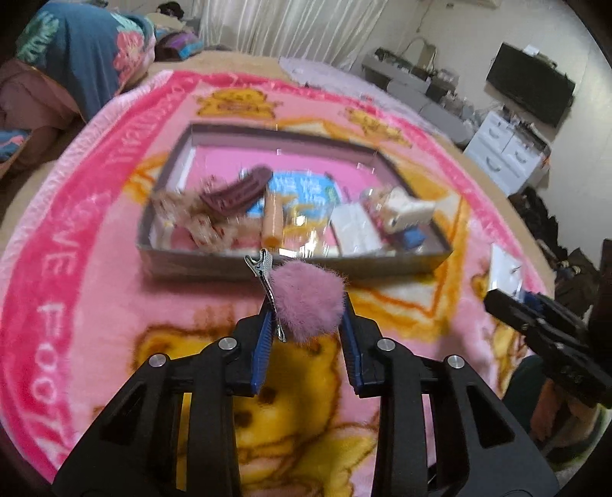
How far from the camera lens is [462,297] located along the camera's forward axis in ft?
0.776

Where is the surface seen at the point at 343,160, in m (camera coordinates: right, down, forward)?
(0.062, -0.135, 0.362)

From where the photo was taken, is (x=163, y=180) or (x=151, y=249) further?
(x=163, y=180)

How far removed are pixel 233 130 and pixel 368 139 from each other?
1.058 ft

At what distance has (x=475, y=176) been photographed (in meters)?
0.649

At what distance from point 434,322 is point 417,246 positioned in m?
0.090

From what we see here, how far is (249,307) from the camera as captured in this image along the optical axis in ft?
0.552

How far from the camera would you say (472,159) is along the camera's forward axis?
133.0 centimetres

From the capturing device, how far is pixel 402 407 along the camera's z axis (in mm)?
48

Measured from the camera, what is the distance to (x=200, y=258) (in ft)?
0.474

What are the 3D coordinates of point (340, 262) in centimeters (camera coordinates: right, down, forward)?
(2.7, 1.4, 18.0)

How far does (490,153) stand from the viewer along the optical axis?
1.191 meters

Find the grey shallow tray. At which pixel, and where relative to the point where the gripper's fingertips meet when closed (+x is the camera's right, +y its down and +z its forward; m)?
[210, 266], offset (-0.065, -0.019, 0.023)

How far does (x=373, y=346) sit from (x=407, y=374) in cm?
1.8

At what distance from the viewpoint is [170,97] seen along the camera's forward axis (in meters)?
0.391

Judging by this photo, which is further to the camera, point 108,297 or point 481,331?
point 481,331

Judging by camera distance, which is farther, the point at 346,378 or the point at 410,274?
the point at 410,274

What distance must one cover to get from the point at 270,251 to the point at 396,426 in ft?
0.506
